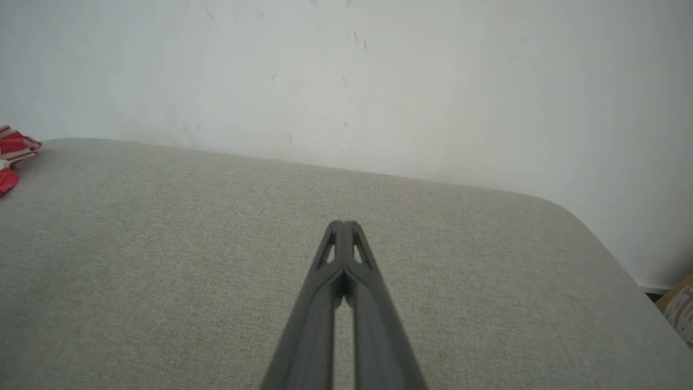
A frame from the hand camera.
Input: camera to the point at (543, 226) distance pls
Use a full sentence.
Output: Measured from the camera, the point at (543, 226) is 40.5 cm away.
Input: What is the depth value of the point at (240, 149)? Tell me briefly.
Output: The depth of the point at (240, 149) is 65.6 cm.
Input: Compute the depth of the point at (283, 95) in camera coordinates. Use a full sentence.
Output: The distance from the camera to the point at (283, 95) is 56.4 cm.
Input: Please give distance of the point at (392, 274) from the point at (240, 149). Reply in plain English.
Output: Straight-line distance, the point at (392, 274) to the point at (240, 149): 51.9 cm.
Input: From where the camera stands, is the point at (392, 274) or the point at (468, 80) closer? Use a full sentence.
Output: The point at (392, 274) and the point at (468, 80) differ in depth, and the closer of them is the point at (392, 274).
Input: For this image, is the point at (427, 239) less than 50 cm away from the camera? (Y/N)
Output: Y
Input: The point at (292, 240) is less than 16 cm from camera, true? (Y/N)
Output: N
